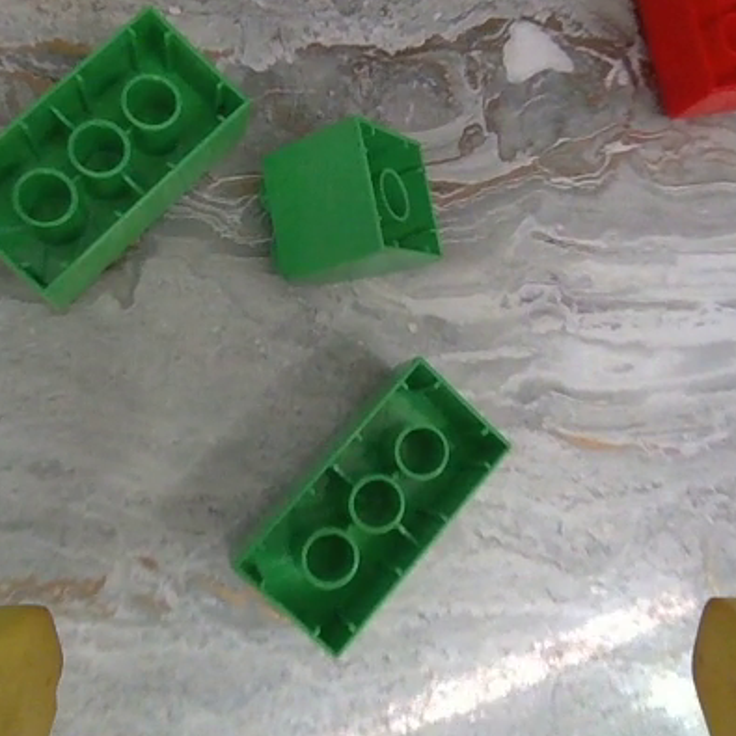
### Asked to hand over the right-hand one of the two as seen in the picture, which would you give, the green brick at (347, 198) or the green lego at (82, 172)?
the green brick

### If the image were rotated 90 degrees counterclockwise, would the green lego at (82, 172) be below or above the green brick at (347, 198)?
below

